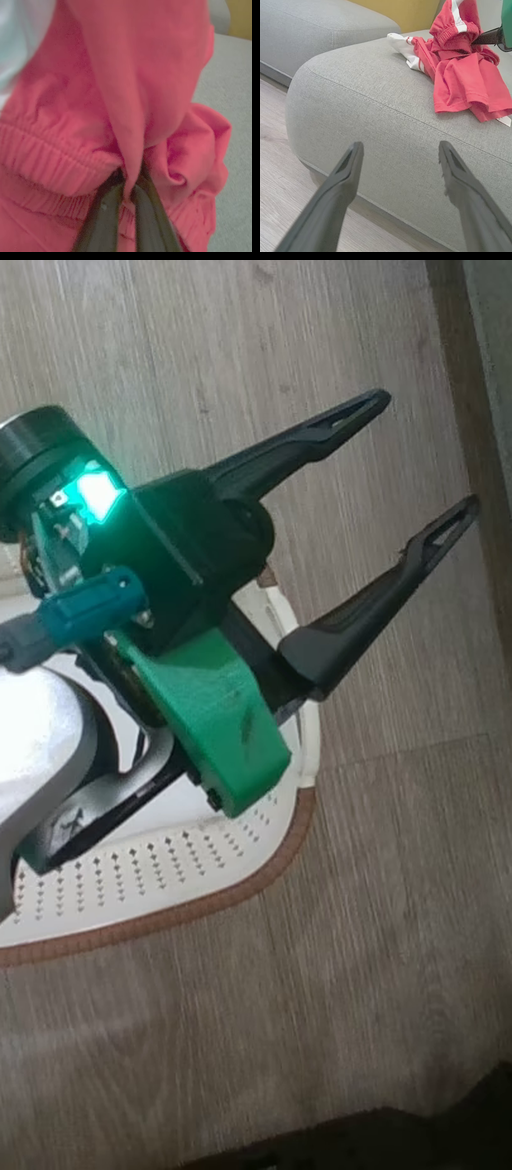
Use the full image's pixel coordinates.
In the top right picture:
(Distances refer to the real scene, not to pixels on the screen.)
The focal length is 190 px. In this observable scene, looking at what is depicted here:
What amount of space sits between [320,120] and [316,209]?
0.325 metres

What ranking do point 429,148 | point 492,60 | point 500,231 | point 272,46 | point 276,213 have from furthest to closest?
1. point 272,46
2. point 276,213
3. point 492,60
4. point 429,148
5. point 500,231

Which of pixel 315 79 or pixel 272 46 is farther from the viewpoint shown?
pixel 272 46

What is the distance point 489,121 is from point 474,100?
68 millimetres

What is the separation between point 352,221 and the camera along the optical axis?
1.632ft

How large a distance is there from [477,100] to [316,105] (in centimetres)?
28.8

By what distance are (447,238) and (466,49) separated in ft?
1.213

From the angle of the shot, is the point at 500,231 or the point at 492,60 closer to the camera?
the point at 500,231

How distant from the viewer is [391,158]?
13.26 inches

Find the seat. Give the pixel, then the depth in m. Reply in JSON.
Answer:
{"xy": [399, 107], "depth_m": 0.326}

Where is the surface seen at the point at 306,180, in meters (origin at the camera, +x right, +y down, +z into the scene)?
(-0.224, 0.156, 0.563)

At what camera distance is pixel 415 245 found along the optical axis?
1.562ft

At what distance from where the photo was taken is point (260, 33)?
755 mm

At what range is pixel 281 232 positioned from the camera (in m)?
0.449

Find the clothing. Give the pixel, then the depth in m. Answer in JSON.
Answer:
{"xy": [465, 80], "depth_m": 0.296}

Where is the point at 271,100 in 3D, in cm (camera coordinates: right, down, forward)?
(-46.0, -10.3, 80.8)

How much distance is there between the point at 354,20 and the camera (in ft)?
2.369

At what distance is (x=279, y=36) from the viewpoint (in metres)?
0.710

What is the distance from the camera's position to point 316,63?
0.398 m
